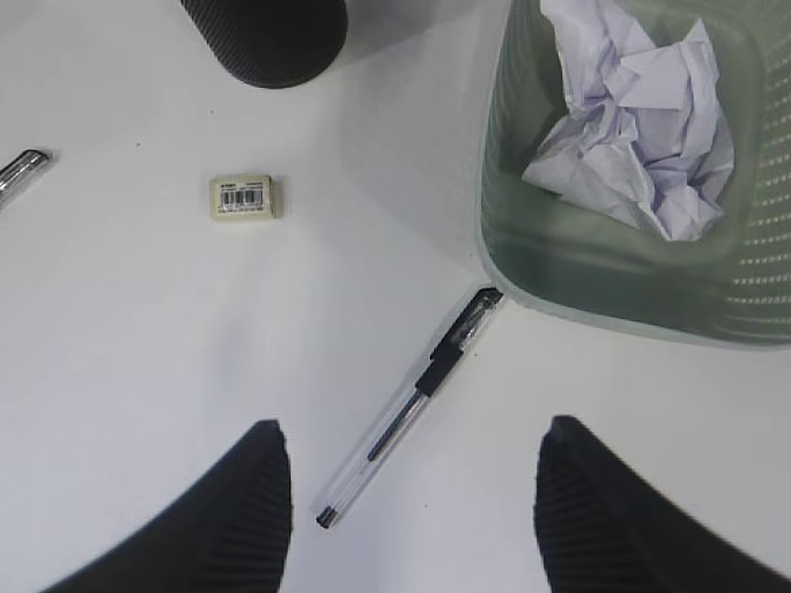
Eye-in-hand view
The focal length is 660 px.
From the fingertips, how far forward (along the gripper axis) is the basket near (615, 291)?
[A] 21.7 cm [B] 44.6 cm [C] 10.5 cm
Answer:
[A]
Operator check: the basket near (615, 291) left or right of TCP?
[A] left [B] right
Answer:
[B]
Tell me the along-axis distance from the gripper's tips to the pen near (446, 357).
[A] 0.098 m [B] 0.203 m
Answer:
[B]
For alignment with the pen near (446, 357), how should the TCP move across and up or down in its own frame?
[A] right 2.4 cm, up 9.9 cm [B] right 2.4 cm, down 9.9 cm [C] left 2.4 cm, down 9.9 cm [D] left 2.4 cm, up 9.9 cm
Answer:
[B]
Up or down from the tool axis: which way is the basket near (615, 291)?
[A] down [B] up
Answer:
[A]
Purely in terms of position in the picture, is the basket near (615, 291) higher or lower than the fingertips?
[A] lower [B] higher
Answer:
[B]
